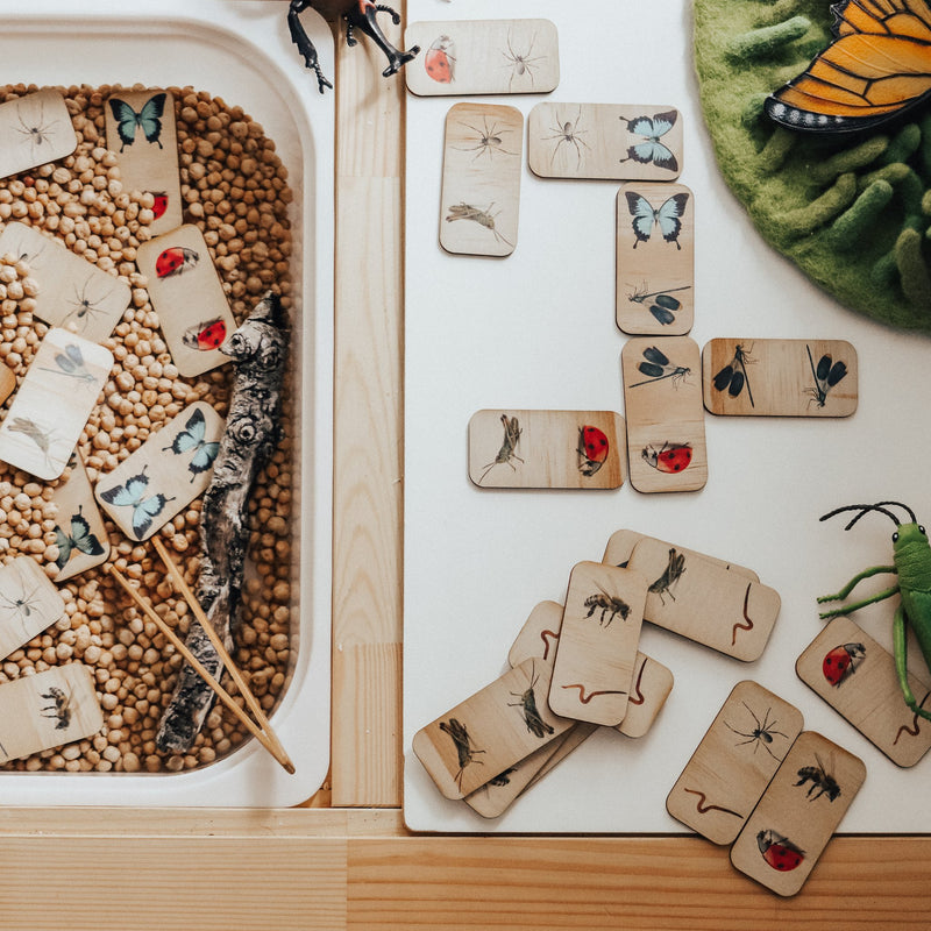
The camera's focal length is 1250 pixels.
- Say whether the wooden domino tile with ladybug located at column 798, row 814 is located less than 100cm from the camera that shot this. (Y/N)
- Y.
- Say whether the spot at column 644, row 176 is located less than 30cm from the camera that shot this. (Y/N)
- N.
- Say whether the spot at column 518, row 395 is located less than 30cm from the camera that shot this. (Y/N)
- N.
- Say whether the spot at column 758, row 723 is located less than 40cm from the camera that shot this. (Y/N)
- N.
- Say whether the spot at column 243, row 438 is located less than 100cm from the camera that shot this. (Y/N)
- Y.
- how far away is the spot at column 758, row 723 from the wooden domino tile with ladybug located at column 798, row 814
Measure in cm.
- Going straight from the wooden domino tile with ladybug located at column 798, row 814 to the spot at column 758, row 723 covers 4.3cm.
